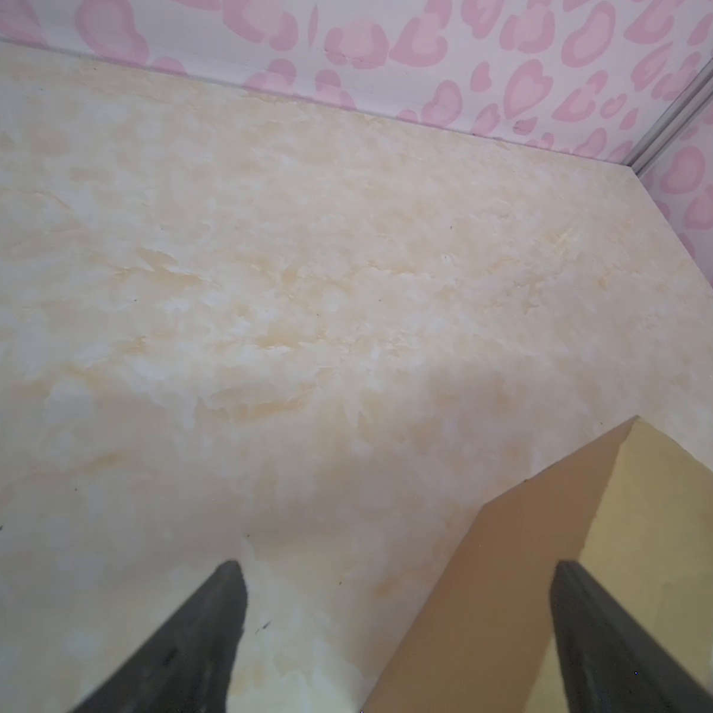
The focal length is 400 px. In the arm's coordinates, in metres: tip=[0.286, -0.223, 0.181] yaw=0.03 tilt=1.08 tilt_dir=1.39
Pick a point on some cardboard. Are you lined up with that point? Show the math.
Cardboard: pixel (627, 508)
Going straight down, the gripper lands at: (285, 615)
Offset right in the picture ≈ 0.103 m
Offset up in the picture ≈ 0.028 m
Picture right, in the arm's axes = (cos(yaw), sin(yaw)) = (cos(0.03), sin(0.03)) = (1.000, 0.030)
Picture up, in the arm's axes = (-sin(yaw), cos(yaw)) = (-0.030, 1.000)
Move = offset right * picture right + offset up * picture up = 0.103 * (1.000, 0.030) + 0.028 * (-0.030, 1.000) = (0.102, 0.031) m
Goal = tip + move = (0.286, -0.223) + (0.102, 0.031) = (0.388, -0.192) m
Distance to move = sqrt(0.102^2 + 0.031^2) = 0.107 m
Lined up (within 0.02 m)? 0.107 >= 0.02, so no
